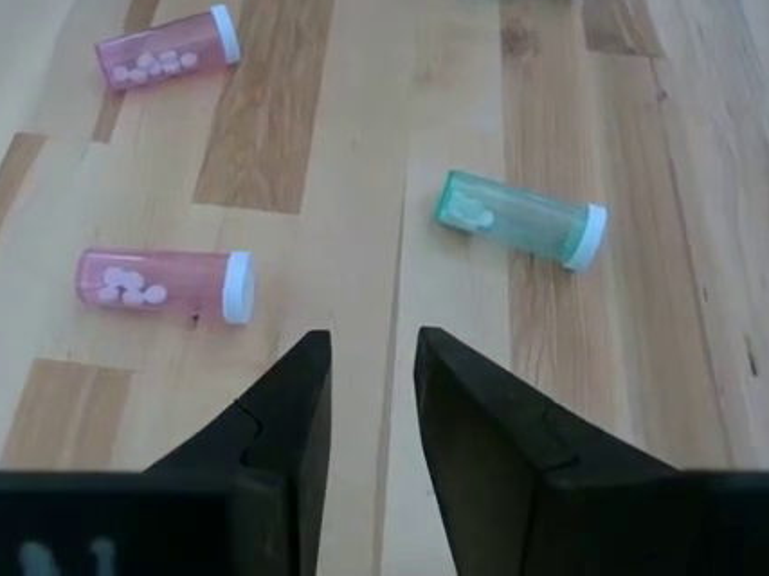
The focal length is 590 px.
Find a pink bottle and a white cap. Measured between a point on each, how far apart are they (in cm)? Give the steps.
Pink bottle: at (189, 45), depth ~ 26.9 cm
White cap: at (242, 270), depth ~ 21.1 cm
Gap in the image plane ~ 10.7 cm
Depth gap = 26.9 - 21.1 = 5.8 cm
Straight-line distance = sqrt(gap in the image plane**2 + depth gap**2) = sqrt(10.7**2 + 5.8**2) = 12.2 cm
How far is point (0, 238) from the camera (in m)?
0.24
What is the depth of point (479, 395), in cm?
7.6
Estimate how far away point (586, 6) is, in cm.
30.5
